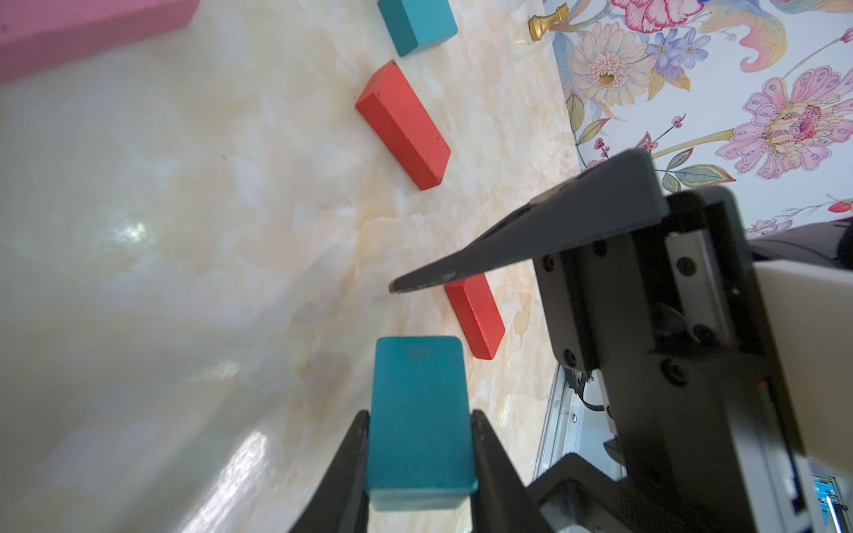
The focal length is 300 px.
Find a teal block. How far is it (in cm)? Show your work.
Position in the image: (422, 474)
Edge pixels: (370, 424), (470, 423)
Span in the image = √((470 - 370)² + (424 - 423)²) = 100 px
Actual span ≈ 2.8 cm
Depth = focal length × actual span / span in the image = 300 × 2.8 / 100 = 8.4 cm
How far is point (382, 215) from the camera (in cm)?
15.9
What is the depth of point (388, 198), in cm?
16.4
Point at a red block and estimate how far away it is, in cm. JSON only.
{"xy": [389, 106], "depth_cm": 14.9}
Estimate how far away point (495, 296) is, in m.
0.253
